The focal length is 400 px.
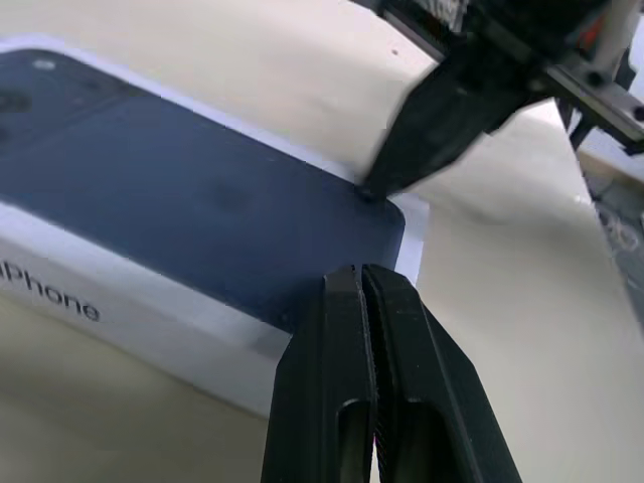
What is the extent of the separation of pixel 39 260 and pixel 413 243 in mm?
108

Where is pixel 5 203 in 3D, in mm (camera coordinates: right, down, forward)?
(-79, -10, 98)

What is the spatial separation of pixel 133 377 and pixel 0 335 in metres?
0.036

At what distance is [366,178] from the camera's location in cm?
14.4

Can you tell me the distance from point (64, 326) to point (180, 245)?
40mm

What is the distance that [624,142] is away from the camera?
13.5cm

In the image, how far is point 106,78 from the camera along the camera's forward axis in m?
0.156

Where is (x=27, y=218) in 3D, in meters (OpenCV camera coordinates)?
(-0.073, -0.006, 0.097)

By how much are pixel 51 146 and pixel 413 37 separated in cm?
14.8

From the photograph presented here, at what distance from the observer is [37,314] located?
107 mm

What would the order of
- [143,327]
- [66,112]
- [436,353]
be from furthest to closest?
[66,112] > [143,327] > [436,353]

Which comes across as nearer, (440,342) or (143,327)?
(440,342)

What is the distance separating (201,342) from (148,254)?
1.04 inches

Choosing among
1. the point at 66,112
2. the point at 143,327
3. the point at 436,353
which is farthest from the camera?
the point at 66,112

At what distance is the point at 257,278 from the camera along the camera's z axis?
103 mm

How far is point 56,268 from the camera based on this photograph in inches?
3.73

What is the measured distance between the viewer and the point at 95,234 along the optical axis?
10.0 centimetres

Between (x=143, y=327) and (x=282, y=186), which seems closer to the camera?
(x=143, y=327)

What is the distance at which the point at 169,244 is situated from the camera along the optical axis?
4.08 inches

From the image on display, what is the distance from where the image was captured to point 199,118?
15.6 centimetres

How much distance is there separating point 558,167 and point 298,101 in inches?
8.40

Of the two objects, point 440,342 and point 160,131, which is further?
point 160,131

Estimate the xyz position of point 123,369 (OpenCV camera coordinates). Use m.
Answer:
(-0.052, 0.033, 0.104)
